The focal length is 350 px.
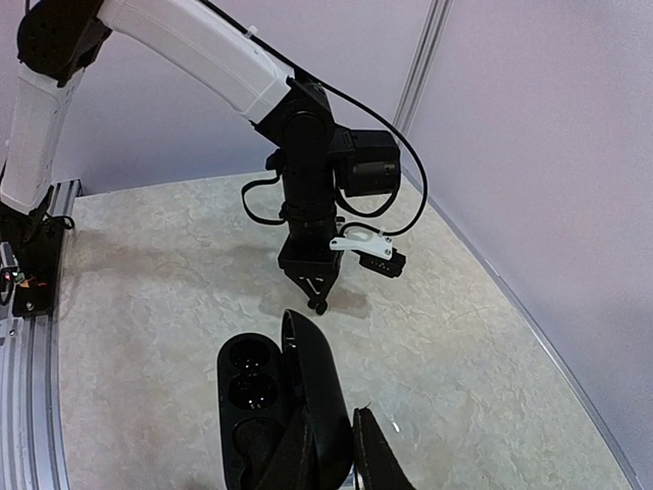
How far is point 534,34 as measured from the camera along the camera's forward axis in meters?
0.445

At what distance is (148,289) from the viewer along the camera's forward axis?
44.2 cm

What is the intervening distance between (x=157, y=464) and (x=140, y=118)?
1.838ft

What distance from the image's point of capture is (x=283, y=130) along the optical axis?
303 mm

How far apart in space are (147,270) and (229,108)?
344 millimetres

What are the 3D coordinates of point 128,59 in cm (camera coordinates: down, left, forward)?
(-31.1, 33.8, 46.6)

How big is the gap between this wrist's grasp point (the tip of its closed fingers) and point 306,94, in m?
0.266

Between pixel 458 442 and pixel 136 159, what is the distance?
724 millimetres

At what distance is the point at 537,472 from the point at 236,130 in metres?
0.779

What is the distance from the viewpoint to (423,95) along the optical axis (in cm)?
72.7

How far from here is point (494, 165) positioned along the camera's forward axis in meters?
0.597

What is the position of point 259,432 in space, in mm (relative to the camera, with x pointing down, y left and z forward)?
(57, 21, 94)

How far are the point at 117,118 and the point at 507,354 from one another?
2.562 ft

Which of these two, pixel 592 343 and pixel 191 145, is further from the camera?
pixel 191 145

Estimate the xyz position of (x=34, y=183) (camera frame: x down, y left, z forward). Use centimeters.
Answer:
(-6.9, 33.3, 29.3)

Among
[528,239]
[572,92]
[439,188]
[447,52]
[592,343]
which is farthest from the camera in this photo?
[439,188]

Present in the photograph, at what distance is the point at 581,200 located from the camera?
0.446m

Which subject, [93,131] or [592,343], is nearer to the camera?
[592,343]

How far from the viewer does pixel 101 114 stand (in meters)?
0.511

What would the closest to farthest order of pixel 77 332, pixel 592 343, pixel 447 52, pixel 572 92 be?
pixel 77 332 → pixel 572 92 → pixel 592 343 → pixel 447 52

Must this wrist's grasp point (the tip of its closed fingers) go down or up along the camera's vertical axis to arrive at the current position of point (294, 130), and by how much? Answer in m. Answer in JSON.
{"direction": "up", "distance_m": 0.155}

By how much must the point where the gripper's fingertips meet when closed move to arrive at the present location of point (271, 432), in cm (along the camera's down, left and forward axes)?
(0.4, 1.8, 0.1)

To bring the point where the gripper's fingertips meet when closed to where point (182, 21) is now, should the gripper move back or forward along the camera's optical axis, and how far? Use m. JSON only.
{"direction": "forward", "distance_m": 0.129}

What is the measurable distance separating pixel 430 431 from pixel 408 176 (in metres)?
0.589

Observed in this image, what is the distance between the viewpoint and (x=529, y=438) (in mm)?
379

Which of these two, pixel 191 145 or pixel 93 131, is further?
pixel 191 145

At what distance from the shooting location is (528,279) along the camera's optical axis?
1.852 ft
